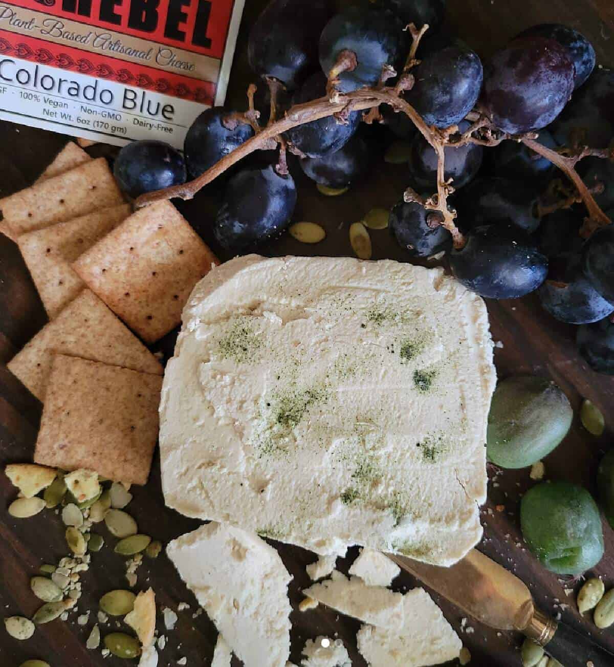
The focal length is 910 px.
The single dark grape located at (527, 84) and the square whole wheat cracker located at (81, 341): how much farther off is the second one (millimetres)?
The square whole wheat cracker located at (81, 341) is farther by 56 millimetres.
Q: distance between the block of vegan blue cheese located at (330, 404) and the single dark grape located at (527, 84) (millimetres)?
Straight line: 96 millimetres.
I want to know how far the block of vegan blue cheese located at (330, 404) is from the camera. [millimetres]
The depth is 247 millimetres.
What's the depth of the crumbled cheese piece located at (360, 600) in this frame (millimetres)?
Its depth is about 267 millimetres.
